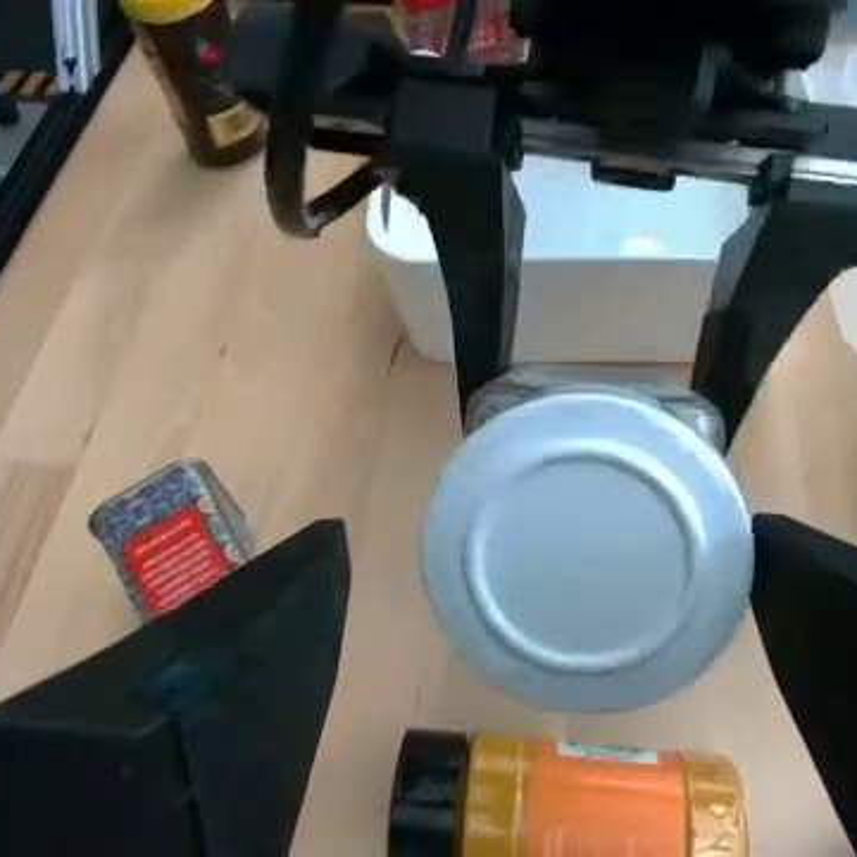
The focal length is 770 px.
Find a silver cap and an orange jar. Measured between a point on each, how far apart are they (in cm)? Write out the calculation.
Silver cap: at (586, 553), depth ~ 10.0 cm
Orange jar: at (574, 798), depth ~ 24.0 cm
Difference across the image ~ 10.2 cm
Depth difference = 24.0 - 10.0 = 14.0 cm
Straight-line distance = sqrt(difference across the image**2 + depth difference**2) = sqrt(10.2**2 + 14.0**2) = 17.3 cm
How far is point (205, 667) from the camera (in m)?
0.066
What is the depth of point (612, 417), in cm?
10.0
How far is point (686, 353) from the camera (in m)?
0.363
